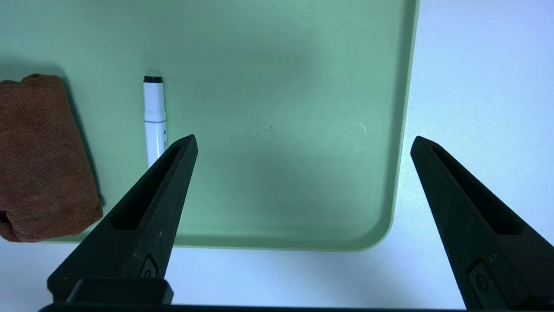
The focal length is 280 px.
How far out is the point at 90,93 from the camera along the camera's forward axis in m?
0.243

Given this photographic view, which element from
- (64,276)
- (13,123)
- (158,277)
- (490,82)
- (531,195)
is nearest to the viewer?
(64,276)

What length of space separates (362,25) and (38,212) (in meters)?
0.294

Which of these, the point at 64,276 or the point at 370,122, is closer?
the point at 64,276

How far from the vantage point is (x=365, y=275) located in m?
0.284

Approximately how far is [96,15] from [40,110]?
3.40 inches

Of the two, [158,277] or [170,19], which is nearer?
[158,277]

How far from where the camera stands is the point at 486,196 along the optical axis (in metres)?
0.084

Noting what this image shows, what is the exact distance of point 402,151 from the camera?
24.5cm

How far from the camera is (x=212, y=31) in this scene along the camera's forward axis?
0.733 ft

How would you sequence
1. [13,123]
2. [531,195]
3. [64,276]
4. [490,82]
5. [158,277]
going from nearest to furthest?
1. [64,276]
2. [158,277]
3. [13,123]
4. [490,82]
5. [531,195]

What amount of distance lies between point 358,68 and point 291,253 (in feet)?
0.606

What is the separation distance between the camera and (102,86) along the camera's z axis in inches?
9.47

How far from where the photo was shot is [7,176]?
20.5 centimetres

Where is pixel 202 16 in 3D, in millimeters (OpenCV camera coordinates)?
(-60, -111, 221)

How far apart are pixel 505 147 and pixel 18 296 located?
1.721 feet

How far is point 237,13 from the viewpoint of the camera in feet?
0.718

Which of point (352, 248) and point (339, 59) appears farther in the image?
point (352, 248)

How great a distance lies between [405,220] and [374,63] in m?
0.148

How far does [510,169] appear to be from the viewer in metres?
0.245

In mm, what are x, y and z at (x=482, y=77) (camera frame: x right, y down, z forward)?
(165, -65, 225)

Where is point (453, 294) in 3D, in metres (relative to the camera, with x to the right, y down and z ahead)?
(0.178, 0.139, 0.285)

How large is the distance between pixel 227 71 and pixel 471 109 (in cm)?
20.6
